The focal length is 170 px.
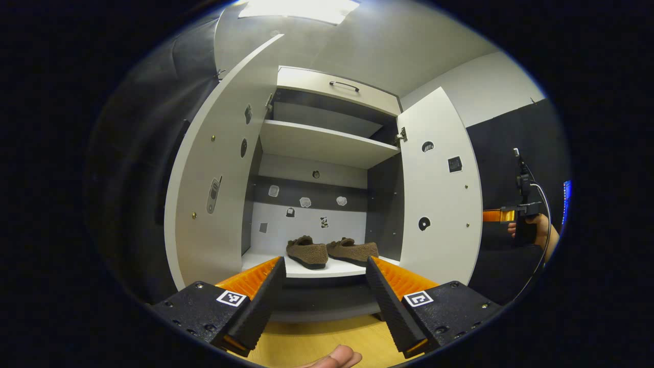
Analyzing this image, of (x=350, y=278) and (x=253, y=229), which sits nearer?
(x=253, y=229)

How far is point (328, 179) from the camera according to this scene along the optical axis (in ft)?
2.213

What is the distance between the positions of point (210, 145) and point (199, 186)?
0.054 metres

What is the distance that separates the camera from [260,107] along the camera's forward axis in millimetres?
326

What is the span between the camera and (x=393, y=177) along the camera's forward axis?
1.802ft

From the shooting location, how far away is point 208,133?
0.131 metres

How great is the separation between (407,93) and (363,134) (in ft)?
4.904

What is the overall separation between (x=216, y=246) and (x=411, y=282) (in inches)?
9.14

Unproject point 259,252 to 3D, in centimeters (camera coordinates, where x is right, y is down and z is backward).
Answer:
(-23.9, 26.4, -51.0)

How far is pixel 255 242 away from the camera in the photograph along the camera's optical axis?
55.4 centimetres

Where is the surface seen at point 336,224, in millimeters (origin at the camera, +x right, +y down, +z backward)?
(41, 173, -655)

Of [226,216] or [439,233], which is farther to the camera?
[439,233]

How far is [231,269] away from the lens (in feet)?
0.741

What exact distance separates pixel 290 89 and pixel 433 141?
483 millimetres

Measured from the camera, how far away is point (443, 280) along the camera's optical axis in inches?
9.92

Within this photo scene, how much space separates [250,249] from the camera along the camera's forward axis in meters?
0.524

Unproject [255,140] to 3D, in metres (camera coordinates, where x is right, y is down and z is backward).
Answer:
(-0.174, -0.132, -0.362)

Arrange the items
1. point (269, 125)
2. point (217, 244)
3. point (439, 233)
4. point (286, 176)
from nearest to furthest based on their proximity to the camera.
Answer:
point (217, 244), point (439, 233), point (269, 125), point (286, 176)

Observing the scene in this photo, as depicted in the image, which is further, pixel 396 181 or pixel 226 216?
pixel 396 181

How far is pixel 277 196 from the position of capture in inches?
23.80

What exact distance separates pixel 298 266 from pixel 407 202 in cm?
38.8

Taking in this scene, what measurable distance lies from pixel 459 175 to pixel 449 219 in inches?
4.65

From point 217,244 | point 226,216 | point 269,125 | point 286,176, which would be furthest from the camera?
point 286,176
